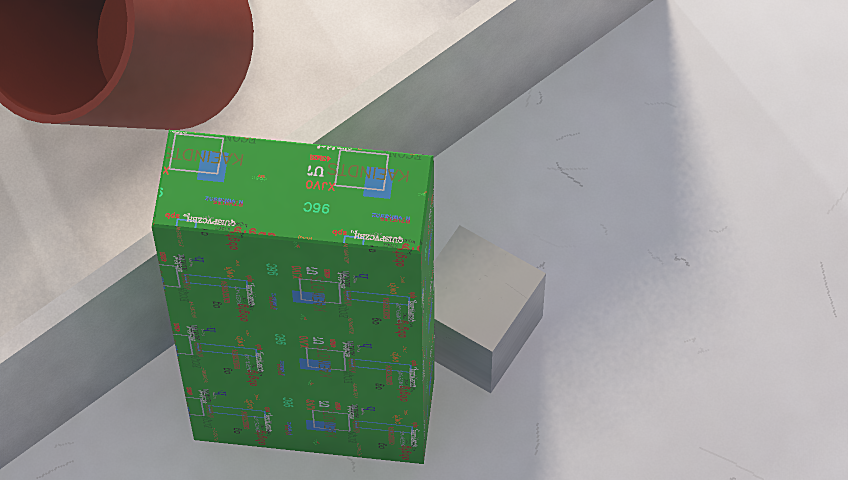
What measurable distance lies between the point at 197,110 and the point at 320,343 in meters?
0.122

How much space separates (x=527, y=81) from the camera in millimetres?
1090

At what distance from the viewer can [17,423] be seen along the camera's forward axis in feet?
3.304

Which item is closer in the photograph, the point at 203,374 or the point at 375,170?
the point at 375,170

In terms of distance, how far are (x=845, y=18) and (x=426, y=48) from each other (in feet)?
0.623

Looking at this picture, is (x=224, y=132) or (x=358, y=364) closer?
(x=358, y=364)

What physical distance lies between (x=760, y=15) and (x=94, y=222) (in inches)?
10.77

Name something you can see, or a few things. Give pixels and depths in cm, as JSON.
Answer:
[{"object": "box", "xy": [300, 293], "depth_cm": 90.9}]

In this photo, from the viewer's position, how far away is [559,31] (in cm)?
107.5

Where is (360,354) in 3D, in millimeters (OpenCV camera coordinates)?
(-21, 38, 946)

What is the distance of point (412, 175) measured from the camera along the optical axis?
885 mm

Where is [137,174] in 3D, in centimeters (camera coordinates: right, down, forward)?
(-10.9, -2.5, 107.7)

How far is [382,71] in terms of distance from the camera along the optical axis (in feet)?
3.327

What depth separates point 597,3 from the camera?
1080mm

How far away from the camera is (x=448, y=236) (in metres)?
1.068

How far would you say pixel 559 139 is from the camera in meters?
1.087

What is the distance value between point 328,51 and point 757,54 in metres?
0.168
